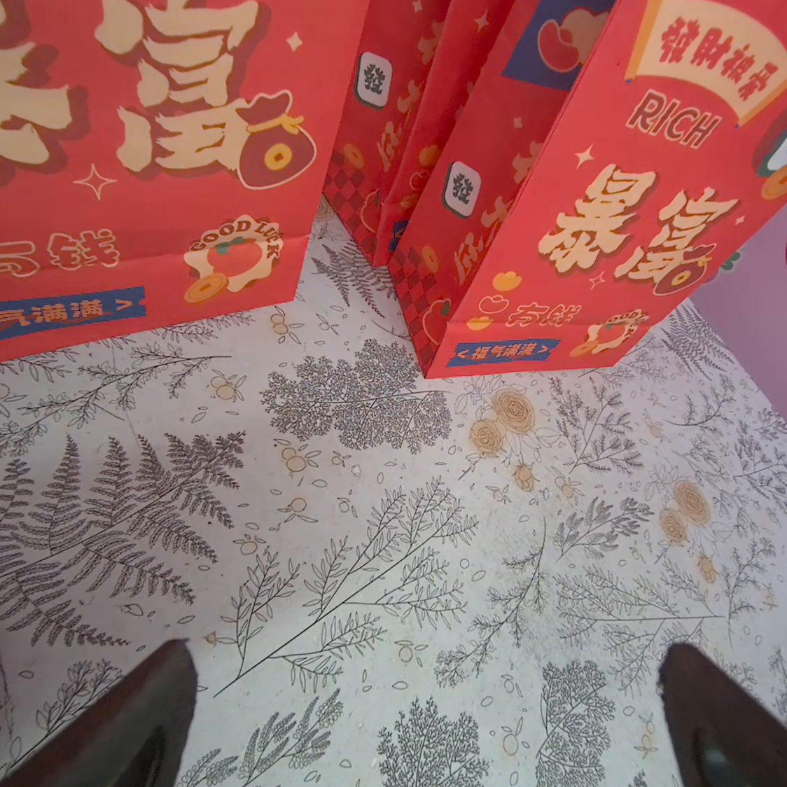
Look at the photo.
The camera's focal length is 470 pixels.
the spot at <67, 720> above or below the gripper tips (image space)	Below.
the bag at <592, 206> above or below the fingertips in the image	Above.
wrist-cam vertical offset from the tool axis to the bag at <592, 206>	Up 5.7 centimetres.
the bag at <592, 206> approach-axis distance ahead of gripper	20.8 centimetres.
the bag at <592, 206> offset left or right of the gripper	Right 8.1 centimetres.
